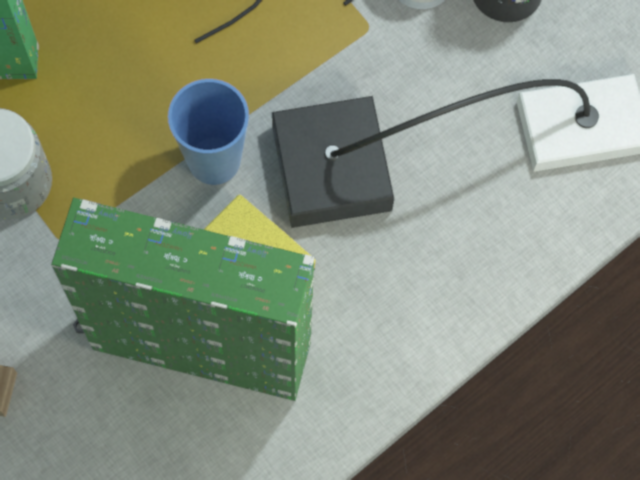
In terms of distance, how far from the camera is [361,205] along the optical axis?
58.87 inches

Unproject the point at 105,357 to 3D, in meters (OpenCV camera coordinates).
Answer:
(-0.205, 0.112, 1.478)

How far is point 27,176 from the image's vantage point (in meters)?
1.45

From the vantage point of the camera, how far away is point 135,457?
4.752ft

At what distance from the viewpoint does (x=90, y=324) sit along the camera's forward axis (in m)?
1.38

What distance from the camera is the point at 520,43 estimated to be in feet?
5.22

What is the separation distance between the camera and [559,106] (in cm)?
154.0

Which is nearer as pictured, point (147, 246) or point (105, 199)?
point (147, 246)

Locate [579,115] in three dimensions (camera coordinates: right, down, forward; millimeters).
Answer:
(257, -123, 1532)

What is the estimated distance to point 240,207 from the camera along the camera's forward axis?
150.0cm

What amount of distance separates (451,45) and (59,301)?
1.556ft

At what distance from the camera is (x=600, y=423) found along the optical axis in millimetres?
2301

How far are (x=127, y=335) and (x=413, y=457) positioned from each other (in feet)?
3.19

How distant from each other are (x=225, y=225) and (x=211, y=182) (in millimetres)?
57

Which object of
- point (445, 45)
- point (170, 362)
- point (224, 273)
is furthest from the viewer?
point (445, 45)

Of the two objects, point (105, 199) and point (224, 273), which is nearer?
point (224, 273)

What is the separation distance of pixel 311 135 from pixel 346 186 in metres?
0.06
